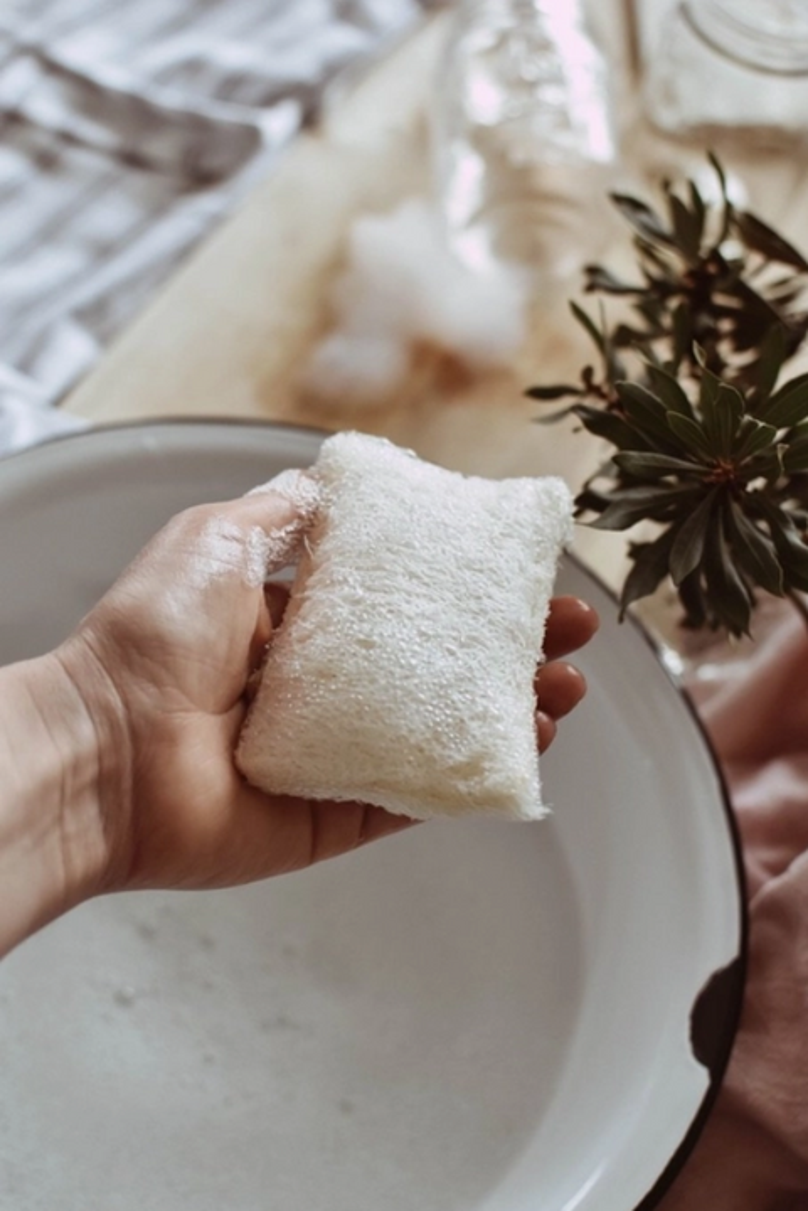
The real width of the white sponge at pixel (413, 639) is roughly 9 centimetres.
